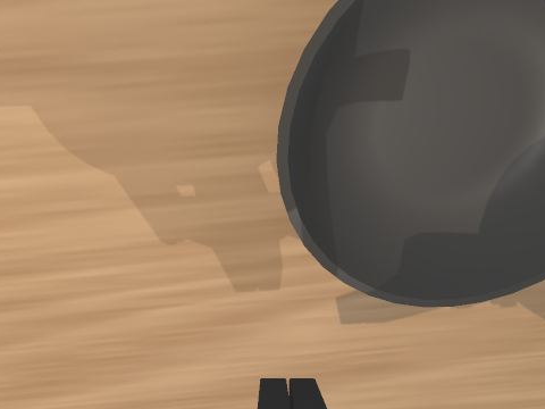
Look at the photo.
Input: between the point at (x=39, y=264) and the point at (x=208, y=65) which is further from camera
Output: The point at (x=39, y=264)
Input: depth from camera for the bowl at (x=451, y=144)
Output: 0.149m
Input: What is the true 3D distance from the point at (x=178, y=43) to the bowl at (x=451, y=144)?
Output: 0.089m
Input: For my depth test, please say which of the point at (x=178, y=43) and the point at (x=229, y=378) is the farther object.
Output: The point at (x=229, y=378)
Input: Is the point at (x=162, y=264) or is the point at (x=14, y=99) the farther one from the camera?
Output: The point at (x=162, y=264)
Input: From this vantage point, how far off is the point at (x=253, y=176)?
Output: 0.151m
